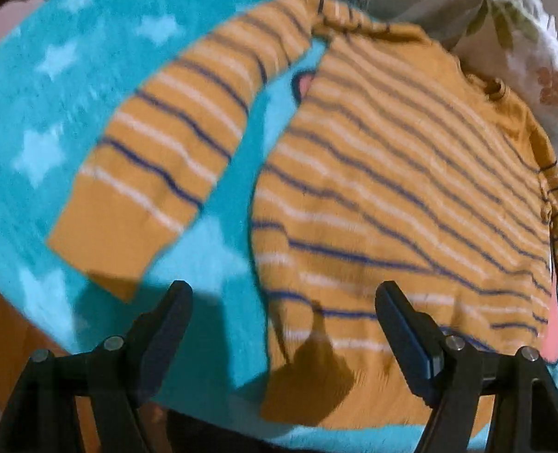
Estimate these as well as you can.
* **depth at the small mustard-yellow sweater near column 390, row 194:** 21.6 cm
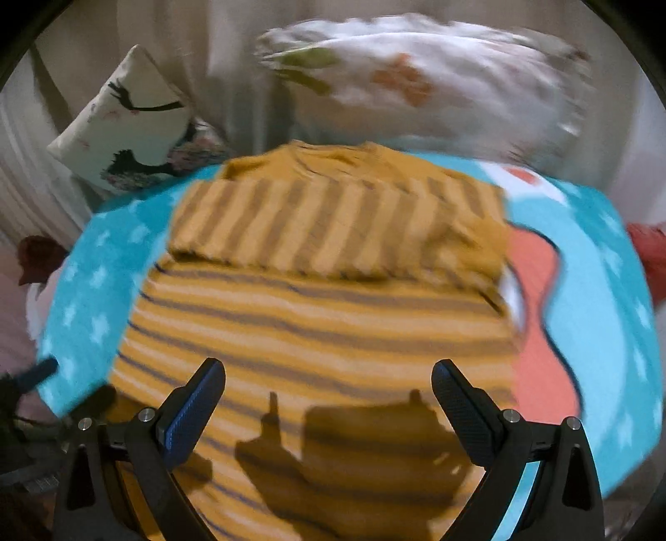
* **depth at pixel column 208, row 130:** 36.0 cm
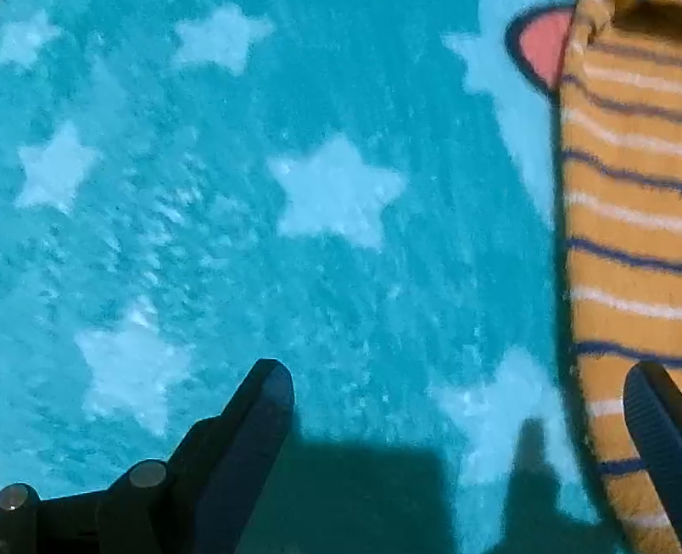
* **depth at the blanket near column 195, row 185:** 22.3 cm
